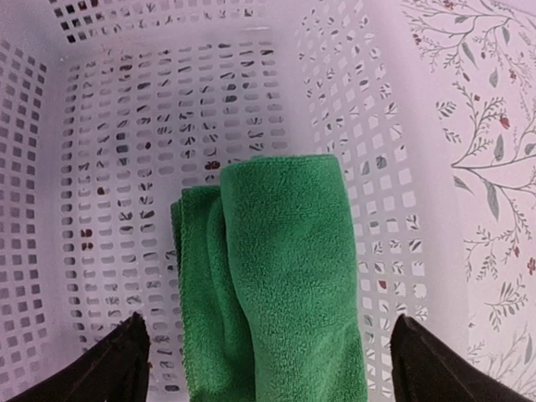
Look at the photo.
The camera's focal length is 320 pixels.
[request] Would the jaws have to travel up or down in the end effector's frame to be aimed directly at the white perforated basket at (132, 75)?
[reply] Up.
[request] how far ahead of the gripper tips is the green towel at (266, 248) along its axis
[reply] 2.1 in.
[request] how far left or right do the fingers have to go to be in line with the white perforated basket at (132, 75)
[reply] 4.1 in left.
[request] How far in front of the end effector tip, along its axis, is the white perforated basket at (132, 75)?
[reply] 6.6 in.
